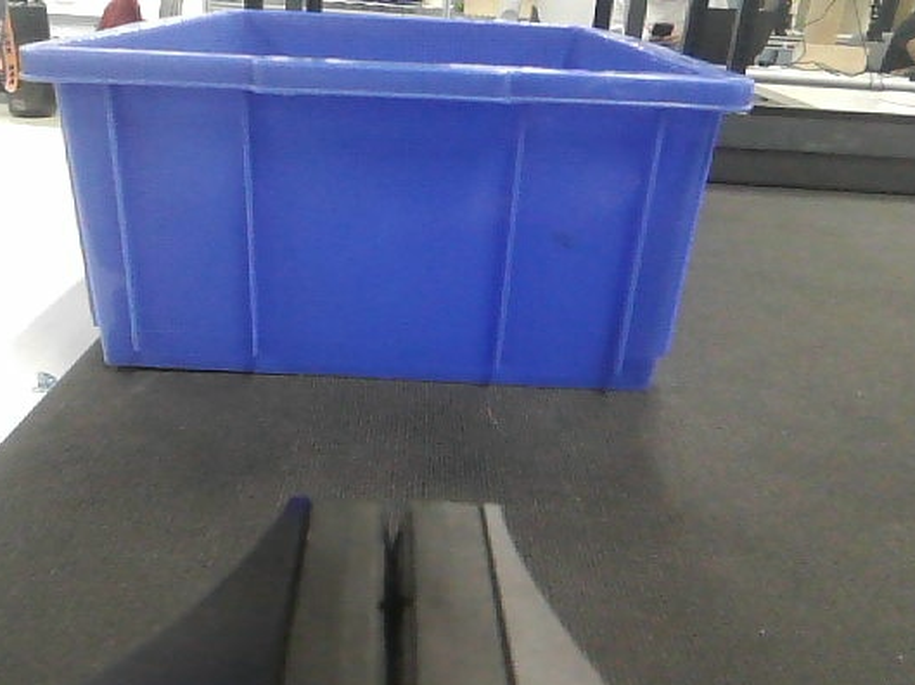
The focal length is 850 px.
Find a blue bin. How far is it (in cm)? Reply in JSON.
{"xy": [376, 225], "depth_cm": 43.9}
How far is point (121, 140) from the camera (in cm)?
41.7
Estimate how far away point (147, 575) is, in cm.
32.1
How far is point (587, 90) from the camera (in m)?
0.40
